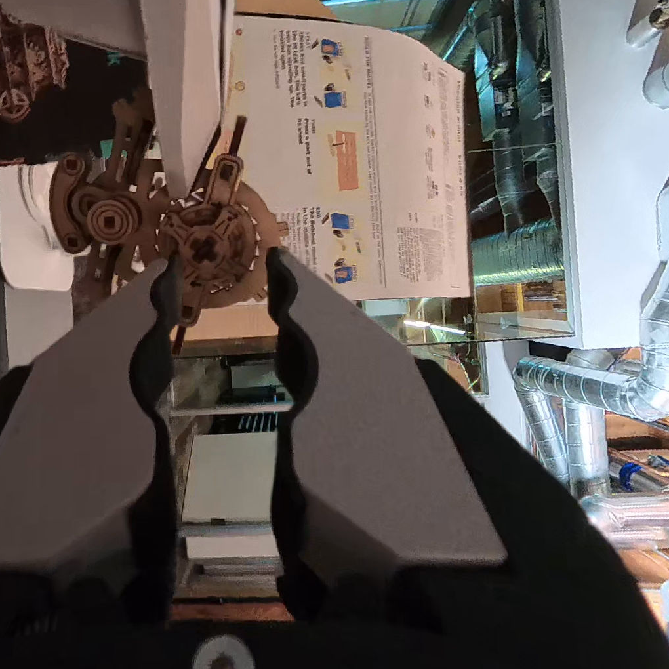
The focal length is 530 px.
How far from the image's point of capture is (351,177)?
53.9cm

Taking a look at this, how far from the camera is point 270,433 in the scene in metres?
4.940

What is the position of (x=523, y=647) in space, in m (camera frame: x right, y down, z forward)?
(0.019, 0.032, 0.062)

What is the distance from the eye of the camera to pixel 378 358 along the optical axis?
0.325ft

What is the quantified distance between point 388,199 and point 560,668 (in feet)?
1.737

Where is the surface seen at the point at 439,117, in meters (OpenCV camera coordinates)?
(0.115, -0.253, 0.633)

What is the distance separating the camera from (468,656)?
57 mm

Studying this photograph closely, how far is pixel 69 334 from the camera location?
9.3 centimetres

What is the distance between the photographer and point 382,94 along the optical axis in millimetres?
555

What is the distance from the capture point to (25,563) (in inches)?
2.32

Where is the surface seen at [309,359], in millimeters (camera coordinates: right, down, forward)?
(-5, 4, 98)

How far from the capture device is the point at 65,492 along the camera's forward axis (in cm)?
6.7

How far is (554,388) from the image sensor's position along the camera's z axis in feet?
11.052
